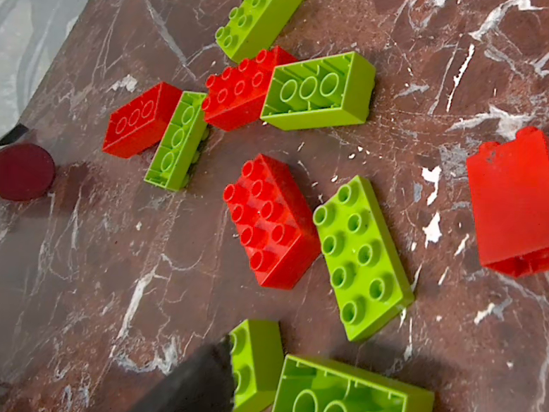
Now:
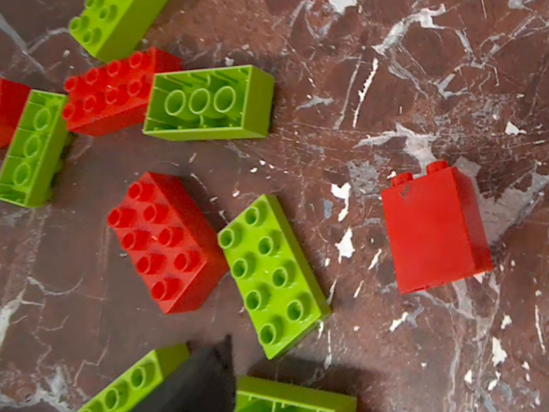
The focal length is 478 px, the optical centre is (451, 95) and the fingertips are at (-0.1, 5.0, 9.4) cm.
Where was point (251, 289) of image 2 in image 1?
[338, 266]
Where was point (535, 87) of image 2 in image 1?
out of view
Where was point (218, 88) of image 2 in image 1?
[325, 75]
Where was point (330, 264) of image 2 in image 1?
[416, 249]
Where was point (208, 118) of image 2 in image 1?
[314, 103]
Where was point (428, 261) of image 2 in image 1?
[507, 229]
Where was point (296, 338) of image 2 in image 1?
[377, 322]
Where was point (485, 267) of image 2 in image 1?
out of view
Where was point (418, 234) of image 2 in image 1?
[499, 202]
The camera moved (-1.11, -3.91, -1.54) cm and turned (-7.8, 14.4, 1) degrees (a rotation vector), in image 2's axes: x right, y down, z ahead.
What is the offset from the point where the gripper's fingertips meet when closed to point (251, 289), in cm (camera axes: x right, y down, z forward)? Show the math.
Same point in image 1: (338, 266)
Lens distortion: small
Corrected for the turn = (338, 266) rotated by (7.8, -14.4, -1) degrees = (210, 211)
Shift in y = 211 - 289 = -78 px
Pixels from centre = 211 - 95 = 116 px
Depth = (focal length * move down - pixels from centre * move ahead) / shift = (478 * (-3.91) - 116 * (-1.54)) / (-78) = (-1868.98 - (-178.64)) / (-78) = -1690.34 / (-78) = 21.7 cm
Right of the camera ~ -9.1 cm
Down from the camera ~ 8.2 cm
From the fingertips = (right, down, depth) - fingertips = (-9.1, 8.2, 21.7) - (-0.1, 5.0, 9.4) = (-9.0, 3.2, 12.3) cm
Would the fingertips close on that exact spot? no
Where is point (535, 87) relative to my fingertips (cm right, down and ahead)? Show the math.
Same point in image 1: out of view, so can't triangulate
Depth by eye ~ 22.0 cm
Right of the camera = (x - centre x) * depth / focal length = (535 - 451) * 22.0 / 478 = 3.9 cm
Down from the camera = (y - centre y) * depth / focal length = (87 - 95) * 22.0 / 478 = -0.4 cm
From the fingertips = (right, down, depth) - fingertips = (3.9, -0.4, 22.0) - (-0.1, 5.0, 9.4) = (4.0, -5.4, 12.6) cm
Would the fingertips close on that exact spot? no
